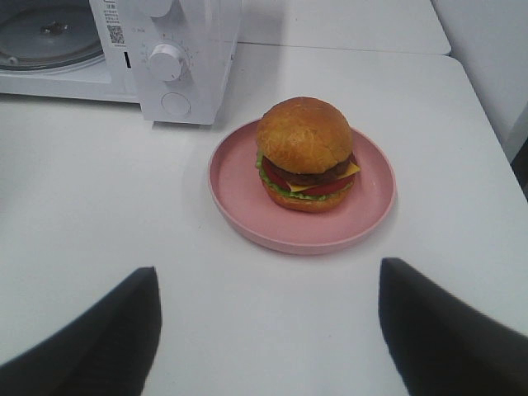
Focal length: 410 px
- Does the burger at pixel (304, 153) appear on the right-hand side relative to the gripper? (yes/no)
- yes
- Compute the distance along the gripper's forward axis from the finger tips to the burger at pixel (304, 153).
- 28.4 cm or so.
